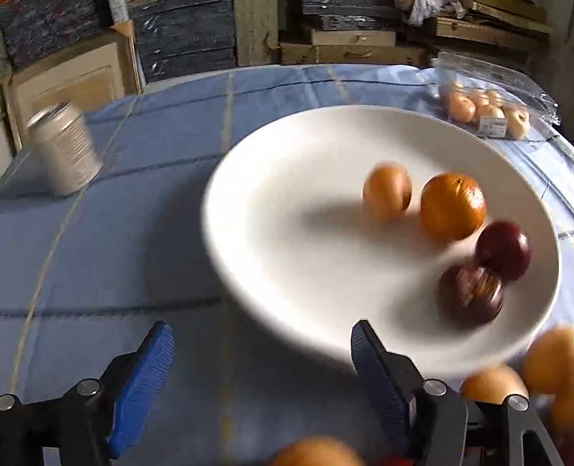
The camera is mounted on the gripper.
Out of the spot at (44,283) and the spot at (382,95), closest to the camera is the spot at (44,283).
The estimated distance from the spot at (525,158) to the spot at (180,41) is 1.188 meters.
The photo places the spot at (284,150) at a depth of 0.262 meters.
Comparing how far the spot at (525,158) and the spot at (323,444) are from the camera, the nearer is the spot at (323,444).
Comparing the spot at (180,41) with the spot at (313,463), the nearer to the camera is the spot at (313,463).
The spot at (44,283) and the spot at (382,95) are 0.449 meters apart.
